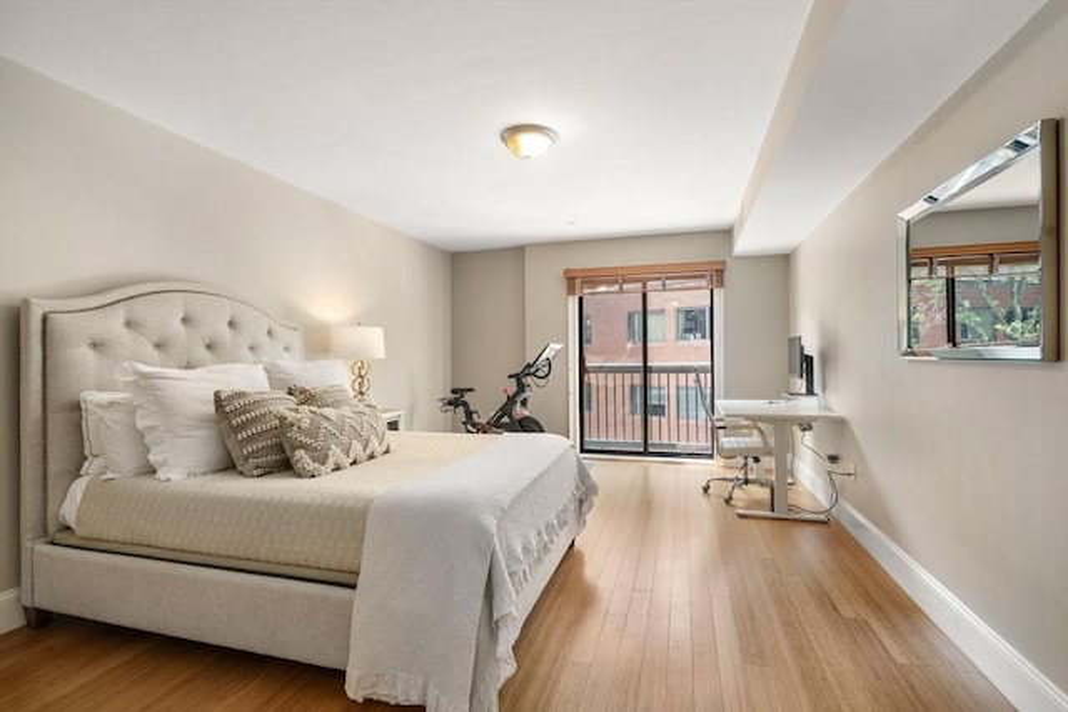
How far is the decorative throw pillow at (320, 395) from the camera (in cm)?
268.6
